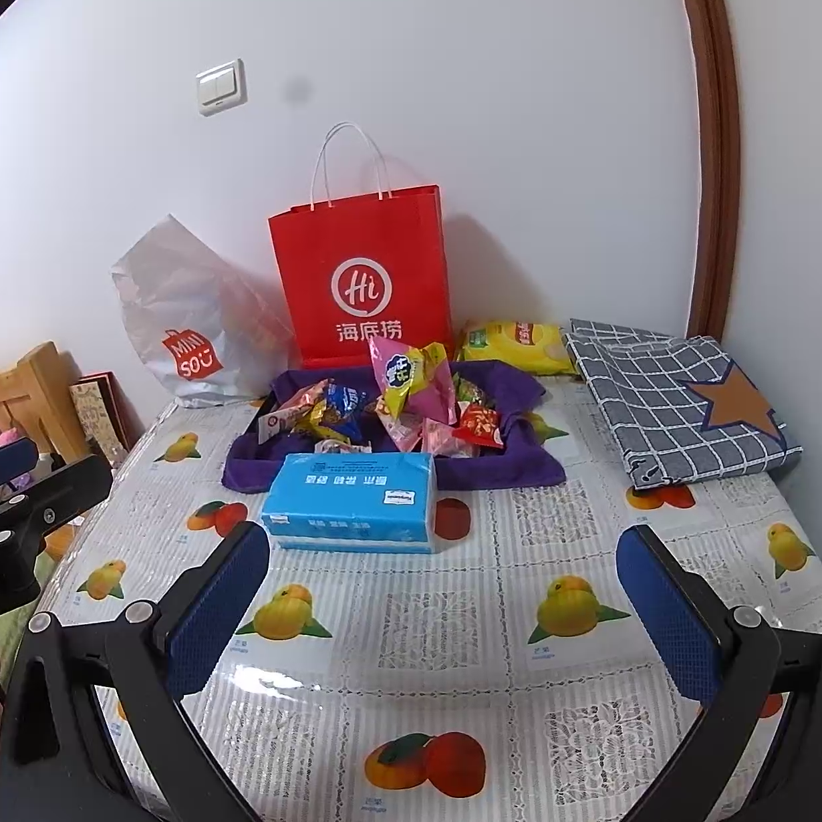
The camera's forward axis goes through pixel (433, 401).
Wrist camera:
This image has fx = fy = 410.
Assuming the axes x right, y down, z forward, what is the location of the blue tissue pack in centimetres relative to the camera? (-5.9, 8.2, 34.3)
